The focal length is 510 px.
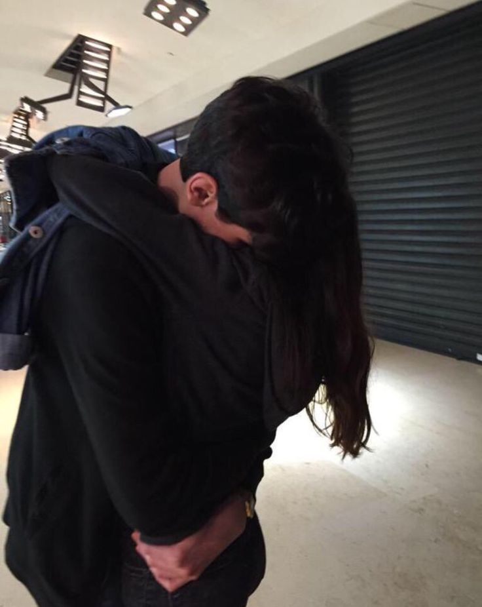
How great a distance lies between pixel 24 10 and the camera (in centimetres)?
383

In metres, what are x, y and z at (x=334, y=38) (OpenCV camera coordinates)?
(0.67, -1.89, 3.63)

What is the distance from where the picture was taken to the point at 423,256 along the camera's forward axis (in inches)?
169

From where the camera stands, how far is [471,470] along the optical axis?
251 cm

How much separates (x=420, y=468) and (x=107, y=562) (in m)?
2.16

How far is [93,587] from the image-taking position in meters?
0.77

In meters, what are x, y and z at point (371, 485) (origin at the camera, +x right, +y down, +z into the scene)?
(0.64, 0.88, 2.47)

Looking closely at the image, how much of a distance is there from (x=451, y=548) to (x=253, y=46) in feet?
12.8

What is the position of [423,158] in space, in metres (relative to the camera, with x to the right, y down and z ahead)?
(1.49, -1.18, 4.14)

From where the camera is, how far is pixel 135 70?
5.16m

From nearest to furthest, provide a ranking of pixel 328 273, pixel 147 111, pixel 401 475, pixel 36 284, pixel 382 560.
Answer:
pixel 36 284
pixel 328 273
pixel 382 560
pixel 401 475
pixel 147 111

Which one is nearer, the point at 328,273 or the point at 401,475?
the point at 328,273

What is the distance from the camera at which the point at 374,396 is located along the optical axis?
139 inches

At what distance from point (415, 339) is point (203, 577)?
4.09 meters

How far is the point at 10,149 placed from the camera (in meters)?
6.40

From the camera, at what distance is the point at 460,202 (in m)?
3.92

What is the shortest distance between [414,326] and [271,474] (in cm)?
241

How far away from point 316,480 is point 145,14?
10.2ft

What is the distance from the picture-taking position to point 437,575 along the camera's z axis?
1.88m

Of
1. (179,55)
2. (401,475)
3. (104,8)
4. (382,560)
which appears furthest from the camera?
(179,55)

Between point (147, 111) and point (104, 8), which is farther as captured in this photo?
point (147, 111)

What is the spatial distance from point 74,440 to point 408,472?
222cm

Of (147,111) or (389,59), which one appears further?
(147,111)
